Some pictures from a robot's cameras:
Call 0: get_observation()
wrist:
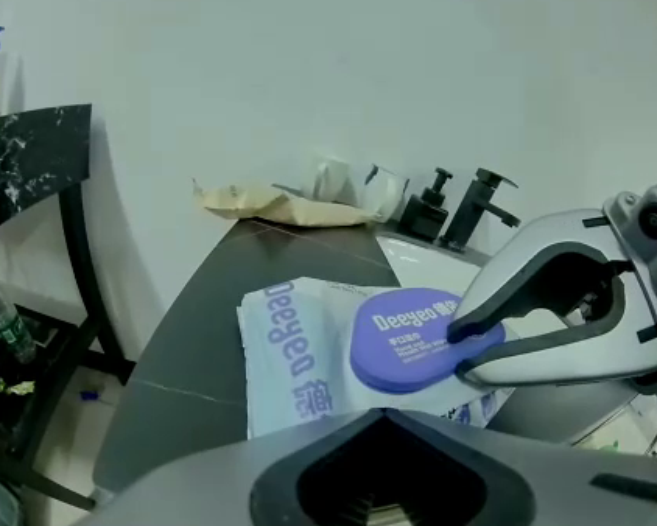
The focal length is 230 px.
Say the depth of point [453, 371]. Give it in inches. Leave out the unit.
3.9
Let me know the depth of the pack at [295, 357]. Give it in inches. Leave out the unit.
4.0
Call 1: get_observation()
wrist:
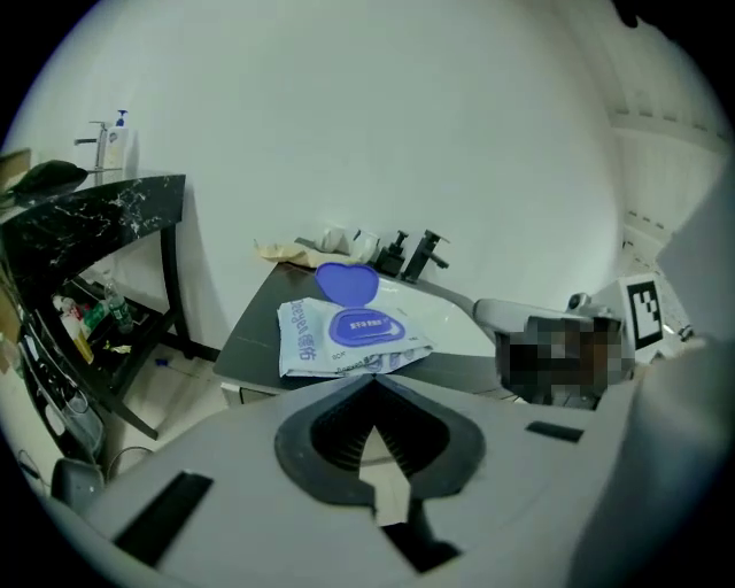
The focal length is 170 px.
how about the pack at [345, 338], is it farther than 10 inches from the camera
No
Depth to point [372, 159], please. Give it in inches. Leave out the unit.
16.9
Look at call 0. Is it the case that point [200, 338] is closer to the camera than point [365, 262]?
Yes
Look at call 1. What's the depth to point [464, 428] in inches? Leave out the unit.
1.9
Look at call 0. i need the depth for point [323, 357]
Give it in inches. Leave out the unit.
4.0
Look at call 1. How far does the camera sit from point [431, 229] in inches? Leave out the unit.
22.6
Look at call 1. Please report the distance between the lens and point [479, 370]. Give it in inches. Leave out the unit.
12.0
